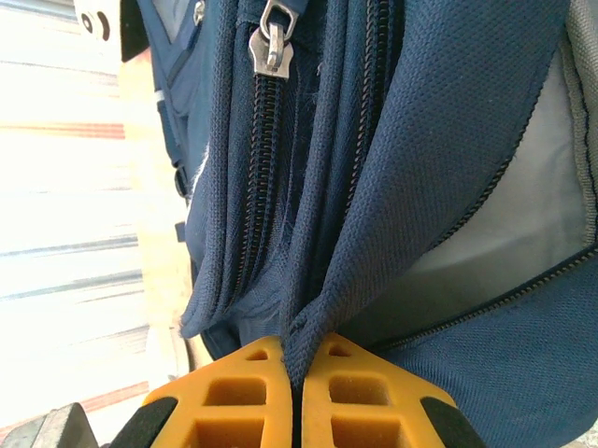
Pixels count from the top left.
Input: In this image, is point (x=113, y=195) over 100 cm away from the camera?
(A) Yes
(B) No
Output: B
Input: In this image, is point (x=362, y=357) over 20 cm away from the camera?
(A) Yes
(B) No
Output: B
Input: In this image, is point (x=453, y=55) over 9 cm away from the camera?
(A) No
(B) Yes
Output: A
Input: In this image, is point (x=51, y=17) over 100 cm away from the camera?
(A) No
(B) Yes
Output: A
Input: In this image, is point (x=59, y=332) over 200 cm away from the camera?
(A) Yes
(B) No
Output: B
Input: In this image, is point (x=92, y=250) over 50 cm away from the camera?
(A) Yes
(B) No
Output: A
